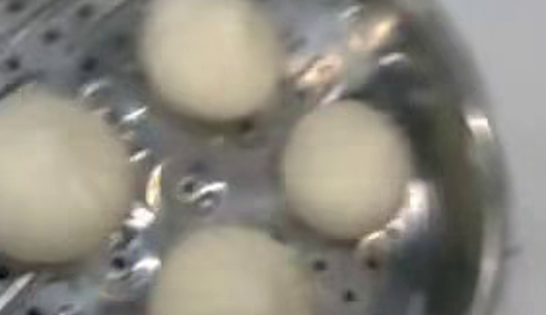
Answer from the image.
The estimated depth of the steamer at (473, 203) from the camera is 32.0 cm.
The estimated depth of the spot at pixel (59, 90) from the camera is 33.4 cm.
The estimated depth of the spot at pixel (344, 170) from the camera is 31.2 cm.
